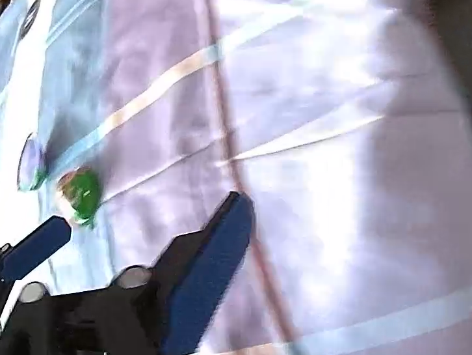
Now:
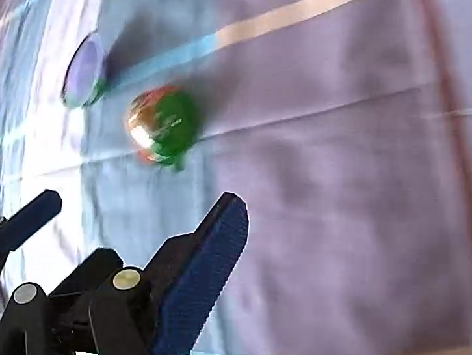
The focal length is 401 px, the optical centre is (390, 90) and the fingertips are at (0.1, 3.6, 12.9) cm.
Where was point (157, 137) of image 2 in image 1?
[73, 205]
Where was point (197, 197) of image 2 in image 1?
[104, 246]
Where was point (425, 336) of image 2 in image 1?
[239, 335]
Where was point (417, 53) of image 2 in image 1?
[212, 116]
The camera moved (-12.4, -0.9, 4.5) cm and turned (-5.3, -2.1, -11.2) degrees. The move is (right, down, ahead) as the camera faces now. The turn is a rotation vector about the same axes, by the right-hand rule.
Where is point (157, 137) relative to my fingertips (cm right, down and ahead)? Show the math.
In image 1: (73, 205)
Lens distortion: too large to triangulate
Depth: about 21.9 cm
Right of the camera: about -14.6 cm
Down from the camera: about 2.9 cm
From the fingertips = (right, down, depth) - fingertips = (-14.6, 2.9, 21.9) - (0.1, 3.6, 12.9) = (-14.7, -0.7, 9.0) cm
Between the fingers? no
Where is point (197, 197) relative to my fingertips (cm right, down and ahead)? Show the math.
In image 1: (104, 246)
Lens distortion: too large to triangulate
Depth: about 21.9 cm
Right of the camera: about -11.8 cm
Down from the camera: about 6.5 cm
From the fingertips = (right, down, depth) - fingertips = (-11.8, 6.5, 21.9) - (0.1, 3.6, 12.9) = (-11.9, 2.9, 9.0) cm
Between the fingers? no
